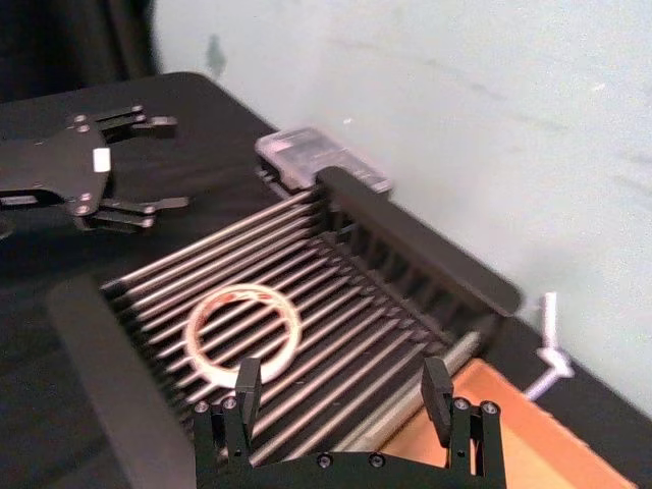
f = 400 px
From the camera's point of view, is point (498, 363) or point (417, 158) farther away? point (417, 158)
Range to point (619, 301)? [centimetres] 31.7 centimeters
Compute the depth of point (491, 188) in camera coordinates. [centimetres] 36.9 centimeters
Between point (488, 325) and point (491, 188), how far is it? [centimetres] 14.5 centimeters
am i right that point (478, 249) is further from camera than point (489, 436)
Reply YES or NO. YES
